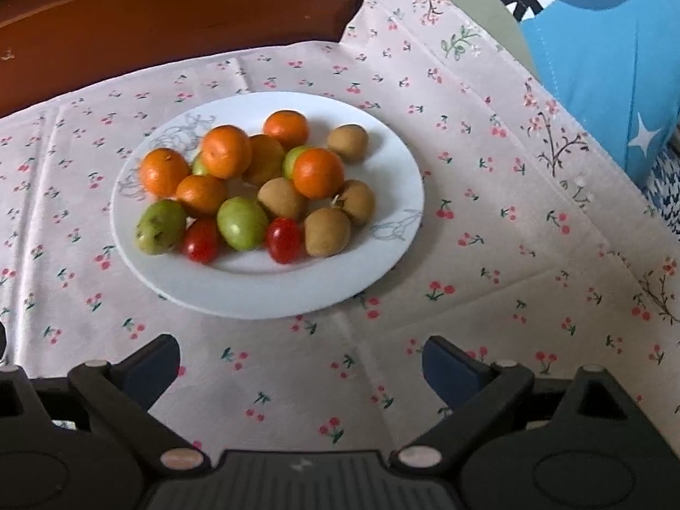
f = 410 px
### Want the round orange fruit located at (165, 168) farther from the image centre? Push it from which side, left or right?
Right

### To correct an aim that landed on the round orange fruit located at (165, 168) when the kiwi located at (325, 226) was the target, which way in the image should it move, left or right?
Right

